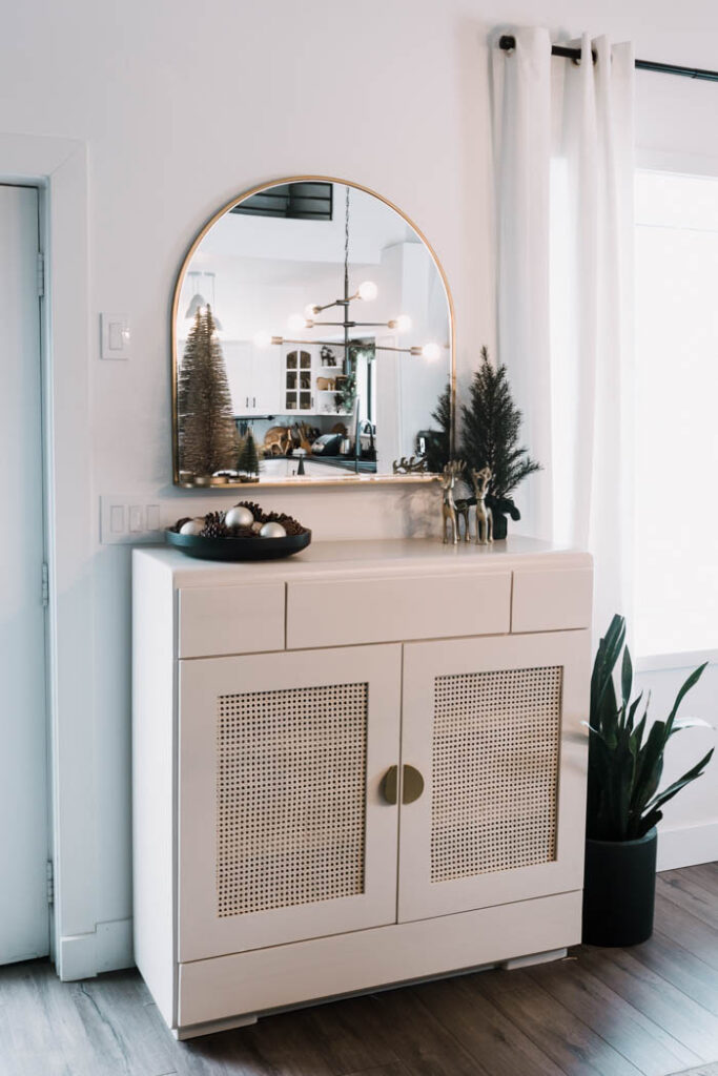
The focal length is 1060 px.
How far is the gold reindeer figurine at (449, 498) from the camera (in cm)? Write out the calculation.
Opposite edges: (451, 460), (451, 543)
Real span ≈ 22.5 cm
Span in the image = 543 − 460 = 83 px
Distance from the camera = focal length × real span / span in the image = 1060 × 22.5 / 83 = 287.3 cm
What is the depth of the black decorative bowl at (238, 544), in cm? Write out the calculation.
Opposite edges: (168, 545), (310, 543)
Real span ≈ 32.6 cm
Span in the image = √((310 − 168)² + (545 − 543)²) = 142 px
Distance from the camera = focal length × real span / span in the image = 1060 × 32.6 / 142 = 243.4 cm
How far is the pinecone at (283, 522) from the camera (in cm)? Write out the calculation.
Opposite edges: (268, 515), (308, 531)
Real span ≈ 10.4 cm
Span in the image = √((308 − 268)² + (531 − 515)²) = 43 px
Distance from the camera = focal length × real span / span in the image = 1060 × 10.4 / 43 = 256.4 cm
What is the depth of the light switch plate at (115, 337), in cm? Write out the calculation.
Opposite edges: (114, 315), (114, 361)
Real span ≈ 11.2 cm
Span in the image = 361 − 315 = 46 px
Distance from the camera = focal length × real span / span in the image = 1060 × 11.2 / 46 = 258.1 cm
